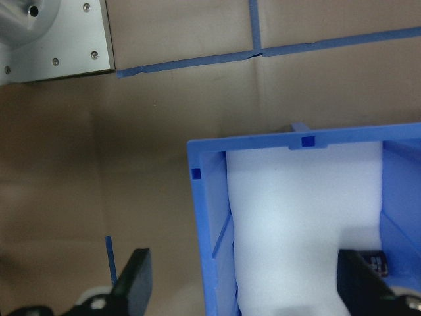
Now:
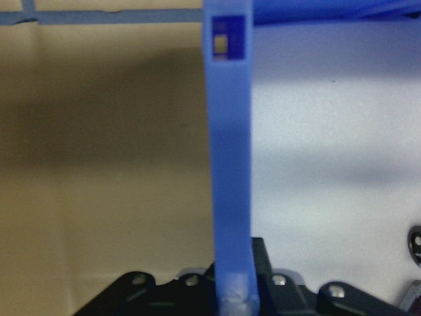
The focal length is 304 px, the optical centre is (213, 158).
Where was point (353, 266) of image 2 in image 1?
out of view
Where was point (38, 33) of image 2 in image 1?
[261, 61]
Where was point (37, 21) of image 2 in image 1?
[262, 55]
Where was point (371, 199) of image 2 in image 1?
out of view
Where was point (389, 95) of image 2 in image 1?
out of view
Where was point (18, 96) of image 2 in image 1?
[246, 103]
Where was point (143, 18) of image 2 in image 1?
[331, 41]
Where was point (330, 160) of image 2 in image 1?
out of view
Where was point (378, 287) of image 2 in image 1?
out of view
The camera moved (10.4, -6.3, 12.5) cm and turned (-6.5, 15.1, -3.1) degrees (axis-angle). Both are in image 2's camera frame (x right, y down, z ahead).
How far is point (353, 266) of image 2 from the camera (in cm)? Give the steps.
In image 1: out of view, so can't triangulate
Depth ≈ 30.2 cm
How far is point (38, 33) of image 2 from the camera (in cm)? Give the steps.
In image 1: (261, 61)
Lens distortion: small
With the camera's turn undone = (261, 61) rotated by (6.5, -15.1, 3.1) degrees = (187, 23)
Shift in x = 187 - 38 = 149 px
Pixels from centre = 187 - 213 = -26 px
Depth = (focal length · move right - pixels from centre · move ahead) / shift = (304 · 10.4 - (-26) · 12.5) / 149 = (3161.6 - (-325)) / 149 = 3486.6 / 149 = 23.4 cm
